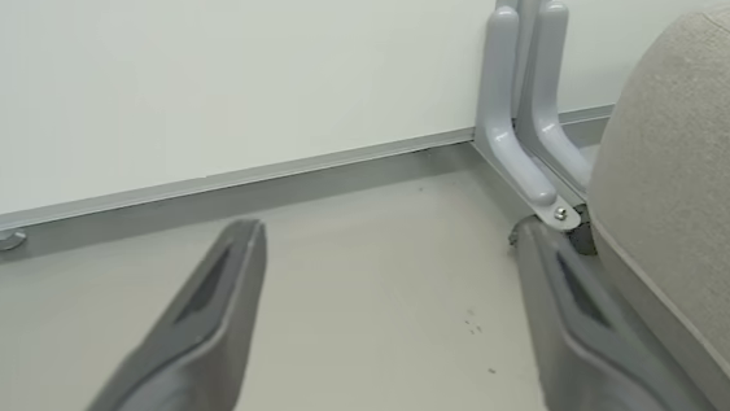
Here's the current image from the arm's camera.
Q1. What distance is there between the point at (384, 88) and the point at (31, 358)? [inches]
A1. 18.4 inches

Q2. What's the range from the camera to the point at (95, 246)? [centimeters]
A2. 74.8 centimeters

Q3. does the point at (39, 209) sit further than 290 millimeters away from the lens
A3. yes

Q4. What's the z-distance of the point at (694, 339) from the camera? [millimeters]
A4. 506 millimeters

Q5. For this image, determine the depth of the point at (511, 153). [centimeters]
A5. 77.2 centimeters

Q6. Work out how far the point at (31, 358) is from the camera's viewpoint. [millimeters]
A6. 622 millimeters

